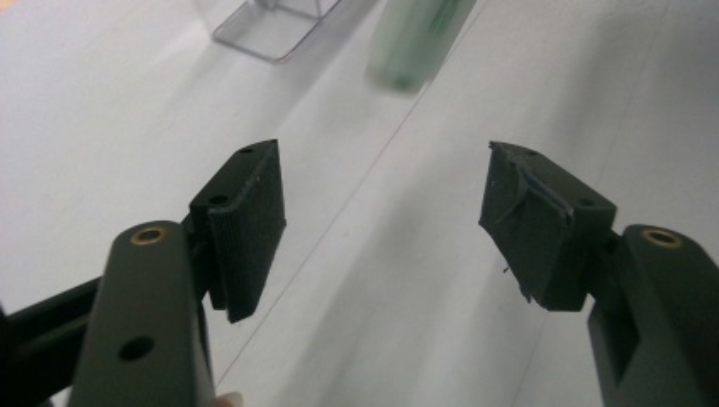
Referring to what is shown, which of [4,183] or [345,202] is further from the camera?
[4,183]

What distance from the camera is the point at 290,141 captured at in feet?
0.607

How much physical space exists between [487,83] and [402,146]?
0.061 meters

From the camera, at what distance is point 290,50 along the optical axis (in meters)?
0.215

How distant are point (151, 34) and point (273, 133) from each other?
0.125 metres

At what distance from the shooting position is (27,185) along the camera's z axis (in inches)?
7.28

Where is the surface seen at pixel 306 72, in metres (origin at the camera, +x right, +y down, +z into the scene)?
(-0.030, -0.074, 0.208)

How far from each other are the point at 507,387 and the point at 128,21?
0.301 m

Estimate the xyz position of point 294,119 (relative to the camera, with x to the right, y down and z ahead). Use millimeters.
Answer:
(-34, -44, 192)

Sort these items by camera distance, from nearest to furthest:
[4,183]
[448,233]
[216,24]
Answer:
[448,233]
[4,183]
[216,24]

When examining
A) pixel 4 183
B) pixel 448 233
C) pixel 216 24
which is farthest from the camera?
pixel 216 24

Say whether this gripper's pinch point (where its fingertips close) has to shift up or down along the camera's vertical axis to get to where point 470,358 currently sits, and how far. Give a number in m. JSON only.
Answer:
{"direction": "down", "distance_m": 0.060}

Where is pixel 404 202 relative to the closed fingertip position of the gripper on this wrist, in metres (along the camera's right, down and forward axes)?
(0.015, 0.004, 0.056)

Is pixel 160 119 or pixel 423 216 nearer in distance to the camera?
pixel 423 216

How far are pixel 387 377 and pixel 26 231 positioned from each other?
0.179 m

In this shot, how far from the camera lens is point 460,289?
0.144m

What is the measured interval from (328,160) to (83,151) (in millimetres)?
131

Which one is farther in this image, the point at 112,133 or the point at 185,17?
the point at 185,17

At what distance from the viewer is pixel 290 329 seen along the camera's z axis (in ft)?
0.466

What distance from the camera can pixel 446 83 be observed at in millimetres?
196

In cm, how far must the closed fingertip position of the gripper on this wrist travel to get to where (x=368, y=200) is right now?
5.8

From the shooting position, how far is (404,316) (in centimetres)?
14.1

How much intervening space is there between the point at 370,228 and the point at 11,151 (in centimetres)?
19.9

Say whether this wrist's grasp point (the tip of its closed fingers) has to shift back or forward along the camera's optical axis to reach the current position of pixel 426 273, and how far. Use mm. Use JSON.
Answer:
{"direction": "forward", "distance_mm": 40}

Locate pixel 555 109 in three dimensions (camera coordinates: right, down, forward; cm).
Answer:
(9.7, -4.7, 18.2)

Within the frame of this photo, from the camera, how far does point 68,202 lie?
7.01 inches

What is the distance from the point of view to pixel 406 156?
176 mm
